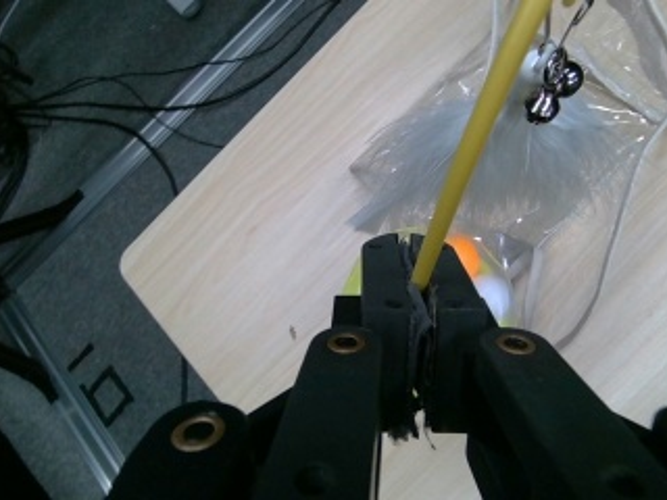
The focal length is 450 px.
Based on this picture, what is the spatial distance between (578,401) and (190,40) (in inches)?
59.26

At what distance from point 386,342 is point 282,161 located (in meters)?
0.46

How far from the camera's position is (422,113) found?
49.0 centimetres

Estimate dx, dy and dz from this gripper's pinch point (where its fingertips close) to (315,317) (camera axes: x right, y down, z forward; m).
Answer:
(-0.035, 0.065, 0.375)

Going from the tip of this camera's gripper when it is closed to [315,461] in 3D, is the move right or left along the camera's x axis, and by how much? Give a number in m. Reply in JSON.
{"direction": "left", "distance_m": 0.020}

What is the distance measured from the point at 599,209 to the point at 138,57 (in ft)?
4.54

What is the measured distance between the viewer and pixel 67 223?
1.37m

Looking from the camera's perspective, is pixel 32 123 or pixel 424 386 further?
pixel 32 123

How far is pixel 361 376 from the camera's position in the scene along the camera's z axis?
6.7 cm

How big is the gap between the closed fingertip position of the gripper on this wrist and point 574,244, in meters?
0.39

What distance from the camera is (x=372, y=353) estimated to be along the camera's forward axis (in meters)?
0.07

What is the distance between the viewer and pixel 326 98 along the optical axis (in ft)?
1.72

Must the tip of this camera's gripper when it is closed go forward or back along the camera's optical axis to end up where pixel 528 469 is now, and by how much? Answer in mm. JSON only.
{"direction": "back", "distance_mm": 59}

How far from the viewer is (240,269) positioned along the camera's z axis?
51.9 cm

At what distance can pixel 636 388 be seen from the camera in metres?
0.40

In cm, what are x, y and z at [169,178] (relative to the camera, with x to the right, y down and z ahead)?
(-45.5, -20.2, 130.1)

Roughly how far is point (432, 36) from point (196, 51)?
103.3 centimetres

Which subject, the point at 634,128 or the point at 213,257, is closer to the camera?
the point at 634,128

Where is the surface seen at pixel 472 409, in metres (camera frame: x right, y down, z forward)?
(0.025, 0.029, 0.080)

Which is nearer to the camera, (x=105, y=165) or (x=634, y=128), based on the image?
(x=634, y=128)

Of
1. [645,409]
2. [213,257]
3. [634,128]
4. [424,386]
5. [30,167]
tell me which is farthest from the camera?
[30,167]

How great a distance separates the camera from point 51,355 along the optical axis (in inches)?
51.74

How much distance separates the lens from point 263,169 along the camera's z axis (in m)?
0.53

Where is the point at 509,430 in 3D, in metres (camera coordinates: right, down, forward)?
(0.024, 0.025, 0.060)

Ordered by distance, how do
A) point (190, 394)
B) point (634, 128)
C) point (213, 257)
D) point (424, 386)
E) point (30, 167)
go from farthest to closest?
point (30, 167) → point (190, 394) → point (213, 257) → point (634, 128) → point (424, 386)

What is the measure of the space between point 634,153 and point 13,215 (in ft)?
5.29

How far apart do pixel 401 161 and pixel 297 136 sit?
12.6 cm
